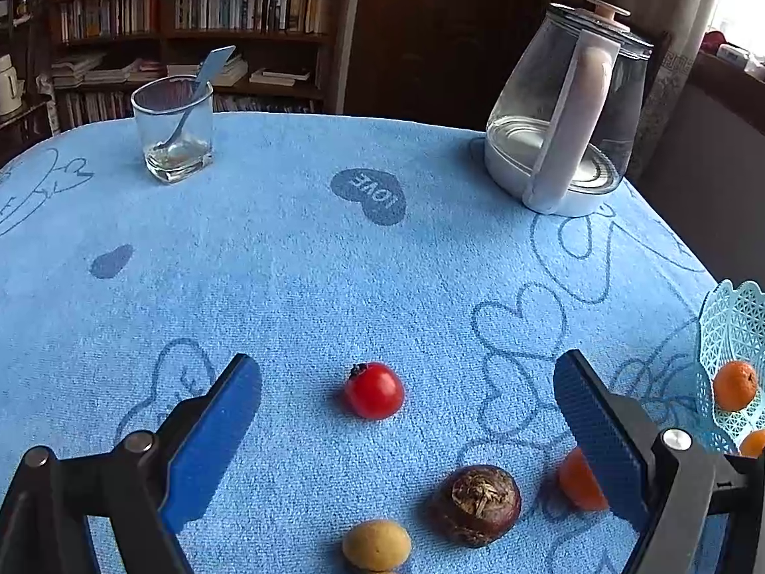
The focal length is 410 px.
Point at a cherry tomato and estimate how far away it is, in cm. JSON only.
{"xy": [373, 391], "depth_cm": 18.7}
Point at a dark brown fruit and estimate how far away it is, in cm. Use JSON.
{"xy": [476, 503], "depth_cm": 14.8}
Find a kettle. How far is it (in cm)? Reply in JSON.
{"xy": [571, 112], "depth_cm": 26.6}
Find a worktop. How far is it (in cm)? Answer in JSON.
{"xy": [279, 271], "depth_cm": 25.6}
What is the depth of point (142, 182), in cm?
30.0
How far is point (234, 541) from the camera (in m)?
0.132
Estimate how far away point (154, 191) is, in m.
0.295
